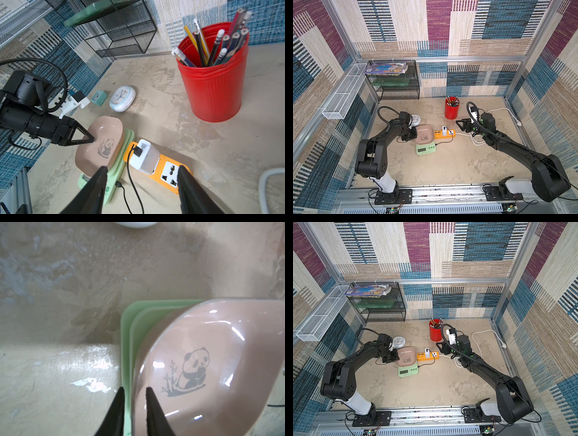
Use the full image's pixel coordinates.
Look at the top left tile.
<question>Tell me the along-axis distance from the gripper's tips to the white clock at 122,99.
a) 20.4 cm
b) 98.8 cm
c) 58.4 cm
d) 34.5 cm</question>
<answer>d</answer>
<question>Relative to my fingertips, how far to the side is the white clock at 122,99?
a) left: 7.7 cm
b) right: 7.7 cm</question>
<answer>a</answer>
